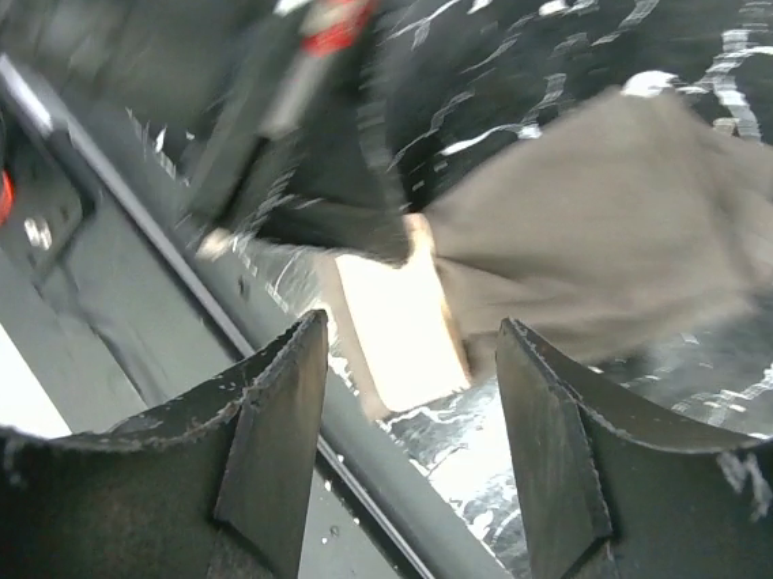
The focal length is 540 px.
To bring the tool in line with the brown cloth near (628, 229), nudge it right.
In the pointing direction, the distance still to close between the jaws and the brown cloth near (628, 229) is 7 cm.
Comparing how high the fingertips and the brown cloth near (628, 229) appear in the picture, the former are lower.
